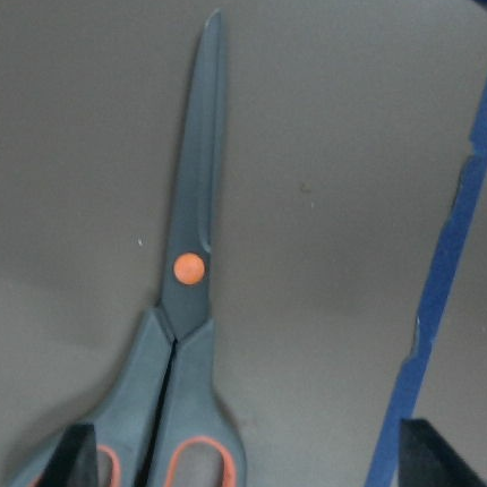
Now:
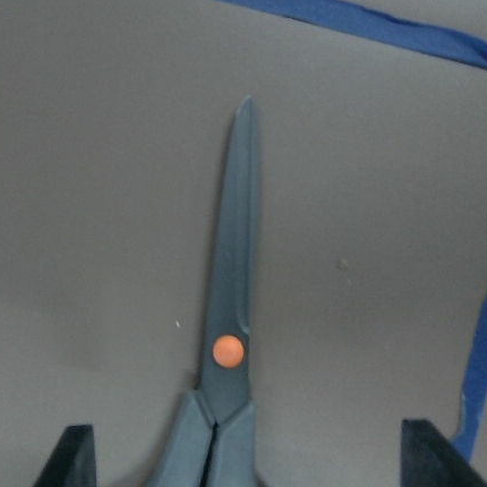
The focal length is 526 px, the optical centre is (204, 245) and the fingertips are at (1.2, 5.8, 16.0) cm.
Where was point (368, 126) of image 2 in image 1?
[337, 46]
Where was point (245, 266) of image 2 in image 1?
[208, 185]
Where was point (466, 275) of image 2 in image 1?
[427, 202]
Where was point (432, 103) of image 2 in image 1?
[402, 26]
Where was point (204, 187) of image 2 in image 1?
[170, 103]
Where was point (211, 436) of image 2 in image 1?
[171, 352]
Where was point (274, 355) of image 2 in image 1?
[235, 275]
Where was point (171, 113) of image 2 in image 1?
[138, 25]
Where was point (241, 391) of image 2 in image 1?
[201, 308]
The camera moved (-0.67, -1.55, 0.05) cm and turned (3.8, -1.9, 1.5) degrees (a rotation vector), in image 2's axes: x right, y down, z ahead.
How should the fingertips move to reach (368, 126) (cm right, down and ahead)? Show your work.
Same point in image 1: (337, 46)
Lens distortion: small
Without the rotation = (337, 46) rotated by (-3.8, 1.9, -1.5) degrees = (348, 80)
Shift in y = 80 - 126 = -46 px
Pixels from centre = 80 - 245 = -165 px
Depth = (focal length · move down - pixels from centre · move ahead) / shift = (526 · (-1.55) - (-165) · 0.05) / (-46) = (-815.3 - (-8.25)) / (-46) = -807.05 / (-46) = 17.5 cm
Right of the camera = (x - centre x) · depth / focal length = (368 - 204) · 17.5 / 526 = 5.5 cm
Down from the camera = (y - centre y) · depth / focal length = (126 - 245) · 17.5 / 526 = -4.0 cm
Offset = (right, down, depth) - fingertips = (5.5, -4.0, 17.5) - (1.2, 5.8, 16.0) = (4.3, -9.8, 1.5) cm
Would closing now pinch that exact spot? no
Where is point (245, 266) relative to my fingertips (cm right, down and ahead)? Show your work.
Same point in image 1: (208, 185)
Lens distortion: small
Without the rotation = (208, 185) rotated by (-3.8, 1.9, -1.5) degrees = (224, 220)
Shift in y = 220 - 266 = -46 px
Pixels from centre = 220 - 245 = -25 px
Depth = (focal length · move down - pixels from centre · move ahead) / shift = (526 · (-1.55) - (-25) · 0.05) / (-46) = (-815.3 - (-1.25)) / (-46) = -814.05 / (-46) = 17.7 cm
Right of the camera = (x - centre x) · depth / focal length = (245 - 204) · 17.7 / 526 = 1.4 cm
Down from the camera = (y - centre y) · depth / focal length = (266 - 245) · 17.7 / 526 = 0.7 cm
Offset = (right, down, depth) - fingertips = (1.4, 0.7, 17.7) - (1.2, 5.8, 16.0) = (0.2, -5.1, 1.7) cm
Would closing now pinch that exact spot? no
